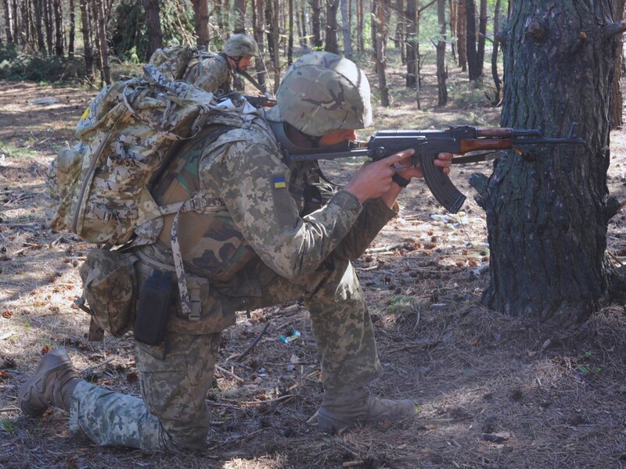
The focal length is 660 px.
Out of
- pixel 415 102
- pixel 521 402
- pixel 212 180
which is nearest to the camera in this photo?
pixel 212 180

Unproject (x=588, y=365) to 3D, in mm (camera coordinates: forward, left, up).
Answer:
(3945, -1647, -783)

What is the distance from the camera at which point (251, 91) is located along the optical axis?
1977 cm

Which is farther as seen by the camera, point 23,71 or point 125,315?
point 23,71

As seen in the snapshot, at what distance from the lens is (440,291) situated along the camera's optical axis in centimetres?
515

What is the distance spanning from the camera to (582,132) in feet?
13.5

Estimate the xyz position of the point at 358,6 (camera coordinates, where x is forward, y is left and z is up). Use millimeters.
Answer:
(36844, -2553, 12721)

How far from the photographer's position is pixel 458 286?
17.2 feet

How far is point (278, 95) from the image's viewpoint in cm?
315

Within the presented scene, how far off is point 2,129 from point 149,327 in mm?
11572

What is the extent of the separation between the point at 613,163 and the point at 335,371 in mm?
7577

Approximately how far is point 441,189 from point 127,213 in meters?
1.60

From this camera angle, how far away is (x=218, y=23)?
71.3ft

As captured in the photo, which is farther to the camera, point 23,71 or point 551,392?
point 23,71

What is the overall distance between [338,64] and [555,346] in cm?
226

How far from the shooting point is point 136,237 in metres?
3.27

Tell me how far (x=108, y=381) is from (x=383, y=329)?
1.93 meters

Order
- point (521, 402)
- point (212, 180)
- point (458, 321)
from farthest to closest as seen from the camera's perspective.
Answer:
1. point (458, 321)
2. point (521, 402)
3. point (212, 180)

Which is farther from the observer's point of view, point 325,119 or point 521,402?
point 521,402

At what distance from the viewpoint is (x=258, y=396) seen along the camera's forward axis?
4078mm

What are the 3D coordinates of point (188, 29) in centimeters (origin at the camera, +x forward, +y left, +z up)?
(2030, 381, 631)

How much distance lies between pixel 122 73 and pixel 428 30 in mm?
11365

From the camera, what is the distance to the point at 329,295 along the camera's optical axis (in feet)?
11.3
